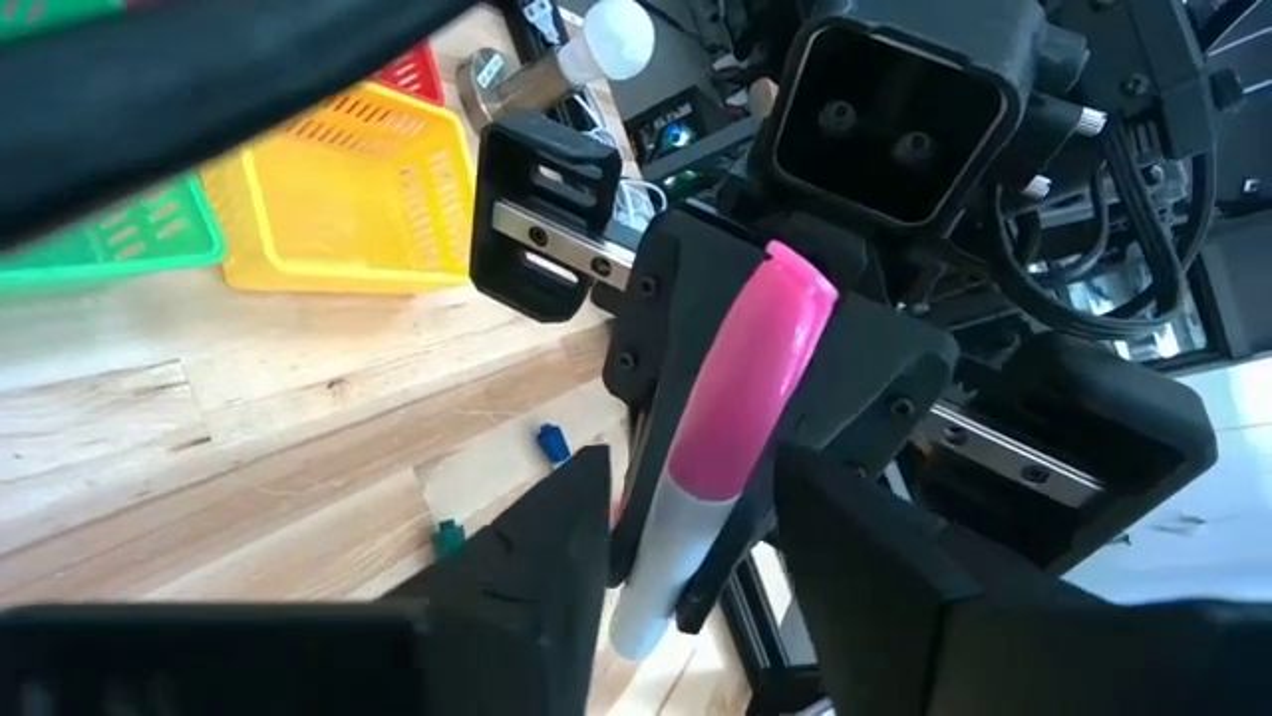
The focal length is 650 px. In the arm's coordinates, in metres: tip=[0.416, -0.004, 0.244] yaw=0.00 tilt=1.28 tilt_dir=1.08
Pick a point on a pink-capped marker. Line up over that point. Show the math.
Pink-capped marker: at (758, 358)
Where the gripper would land: (51, 667)
Offset right in the image ≈ -0.013 m (measured parallel to the ground, though from here the point appears right of the landing spot)
Offset up in the image ≈ 0.009 m
Image right, in the arm's axes = (cos(yaw), sin(yaw)) = (cos(0.00), sin(0.00)) = (1.000, 0.000)
Image up, in the arm's axes = (-sin(yaw), cos(yaw)) = (0.000, 1.000)
Move = offset right · image right + offset up · image up = -0.013 · (1.000, 0.000) + 0.009 · (0.000, 1.000) = (-0.013, 0.009) m
Goal = tip + move = (0.416, -0.004) + (-0.013, 0.009) = (0.403, 0.005) m
Distance to move = √((-0.013)² + 0.009²) = 0.016 m
Lined up before moving (within 0.02 m)? 0.016 < 0.02, so yes
